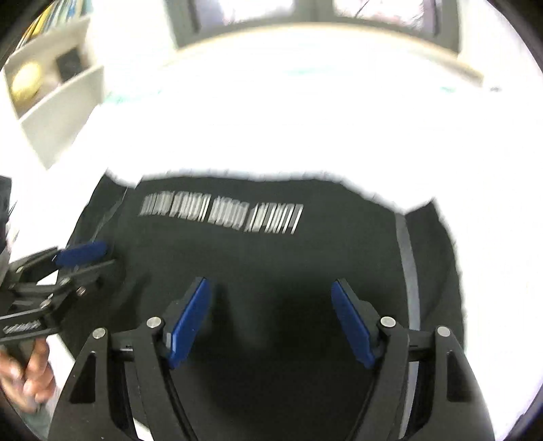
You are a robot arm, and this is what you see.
Q1. What's the camera depth reading for point (434, 158)?
A1. about 30.5 cm

Q2. I'd like to know the distance between point (239, 85) and point (257, 134).
A2. about 33.0 cm

Q3. i need the depth for point (257, 134)
A3. about 42.0 cm

Q4. What's the depth of point (194, 57) in this frame?
A4. about 60.8 cm

